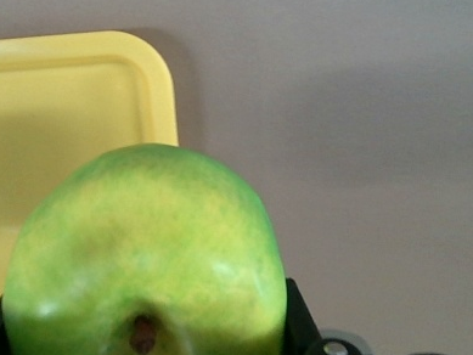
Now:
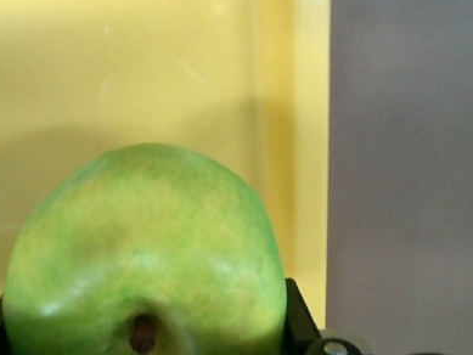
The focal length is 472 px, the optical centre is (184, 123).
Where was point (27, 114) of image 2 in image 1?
out of view
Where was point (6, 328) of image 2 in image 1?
on the gripper
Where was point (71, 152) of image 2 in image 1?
[27, 175]
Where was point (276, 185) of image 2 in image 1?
hidden
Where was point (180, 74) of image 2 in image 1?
[94, 128]
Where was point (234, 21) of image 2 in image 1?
[126, 95]
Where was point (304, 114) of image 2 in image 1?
hidden
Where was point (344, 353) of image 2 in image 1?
on the gripper
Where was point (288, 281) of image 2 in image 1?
on the gripper
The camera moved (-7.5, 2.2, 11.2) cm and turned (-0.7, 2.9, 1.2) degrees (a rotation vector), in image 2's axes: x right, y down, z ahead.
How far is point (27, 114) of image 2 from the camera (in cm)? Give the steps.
Same point in image 1: out of view, so can't triangulate
Depth by eye ≈ 21.0 cm
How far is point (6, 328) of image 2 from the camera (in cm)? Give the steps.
Same point in image 1: it moves with the camera, so can't triangulate
Depth by eye ≈ 12.3 cm
